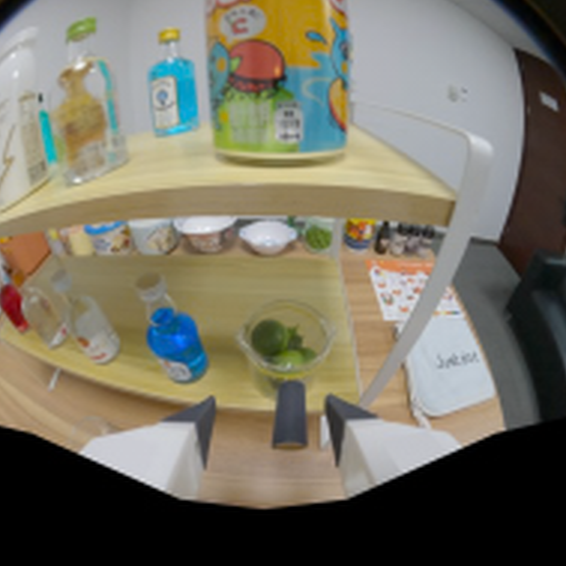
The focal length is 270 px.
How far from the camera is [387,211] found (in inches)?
2.96

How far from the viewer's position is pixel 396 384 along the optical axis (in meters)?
0.360

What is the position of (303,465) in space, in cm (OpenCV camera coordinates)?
(3.1, 23.3, 27.3)

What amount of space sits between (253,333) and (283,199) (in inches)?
4.67

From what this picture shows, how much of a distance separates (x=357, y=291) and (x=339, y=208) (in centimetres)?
46.3

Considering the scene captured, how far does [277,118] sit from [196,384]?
0.199m

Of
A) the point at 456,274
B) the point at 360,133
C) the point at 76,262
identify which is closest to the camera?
the point at 360,133

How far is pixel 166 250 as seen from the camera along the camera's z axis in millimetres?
579

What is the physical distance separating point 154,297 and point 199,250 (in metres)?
0.486

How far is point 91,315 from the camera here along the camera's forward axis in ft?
0.564

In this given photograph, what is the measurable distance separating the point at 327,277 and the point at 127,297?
238 millimetres

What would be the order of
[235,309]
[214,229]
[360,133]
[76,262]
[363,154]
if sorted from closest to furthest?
[363,154] < [360,133] < [235,309] < [76,262] < [214,229]

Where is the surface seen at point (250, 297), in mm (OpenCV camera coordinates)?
(-35, 16, 276)

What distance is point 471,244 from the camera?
206.5 cm

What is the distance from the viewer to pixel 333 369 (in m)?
0.212

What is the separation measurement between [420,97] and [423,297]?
2.099 m

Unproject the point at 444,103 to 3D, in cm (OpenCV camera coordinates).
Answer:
(129.8, -136.2, 133.2)

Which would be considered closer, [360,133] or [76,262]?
[360,133]

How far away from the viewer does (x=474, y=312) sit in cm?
139.3

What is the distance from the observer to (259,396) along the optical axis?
0.193 metres

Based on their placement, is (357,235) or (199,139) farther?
(357,235)

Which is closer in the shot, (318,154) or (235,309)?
(318,154)

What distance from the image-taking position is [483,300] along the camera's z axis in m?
1.477
